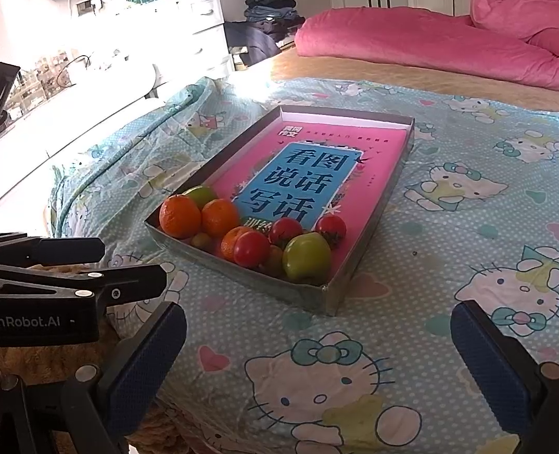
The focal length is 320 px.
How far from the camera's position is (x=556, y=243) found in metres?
0.23

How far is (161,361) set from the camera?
0.09 meters

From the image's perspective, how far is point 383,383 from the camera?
0.20 meters

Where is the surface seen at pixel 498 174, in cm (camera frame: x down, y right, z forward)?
(-6.5, 27.7, 33.3)

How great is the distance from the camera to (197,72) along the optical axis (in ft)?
4.81

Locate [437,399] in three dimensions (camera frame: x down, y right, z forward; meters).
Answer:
(0.118, 0.102, 0.173)

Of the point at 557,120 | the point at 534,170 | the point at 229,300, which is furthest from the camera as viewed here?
the point at 557,120

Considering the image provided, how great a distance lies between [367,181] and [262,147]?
0.579 ft

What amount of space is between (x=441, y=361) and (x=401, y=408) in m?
0.05

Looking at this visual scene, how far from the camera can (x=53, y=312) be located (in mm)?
94

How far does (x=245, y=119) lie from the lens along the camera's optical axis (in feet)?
1.82

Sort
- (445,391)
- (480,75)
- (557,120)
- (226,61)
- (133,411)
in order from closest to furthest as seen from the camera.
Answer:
1. (133,411)
2. (445,391)
3. (557,120)
4. (480,75)
5. (226,61)

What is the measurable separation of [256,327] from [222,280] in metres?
0.07

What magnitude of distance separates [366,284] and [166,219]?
195 mm

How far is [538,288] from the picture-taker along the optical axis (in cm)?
21.0

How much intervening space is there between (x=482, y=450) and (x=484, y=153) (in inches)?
14.91

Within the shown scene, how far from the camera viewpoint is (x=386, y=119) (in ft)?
1.37

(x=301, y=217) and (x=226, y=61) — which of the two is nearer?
(x=301, y=217)

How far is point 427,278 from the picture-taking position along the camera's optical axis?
25.2 cm

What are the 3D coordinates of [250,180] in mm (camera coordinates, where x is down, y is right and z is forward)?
(-59, -38, 404)

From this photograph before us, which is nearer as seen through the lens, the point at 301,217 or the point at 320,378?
the point at 320,378

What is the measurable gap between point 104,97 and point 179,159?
966 mm

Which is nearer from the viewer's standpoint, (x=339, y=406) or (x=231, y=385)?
(x=339, y=406)
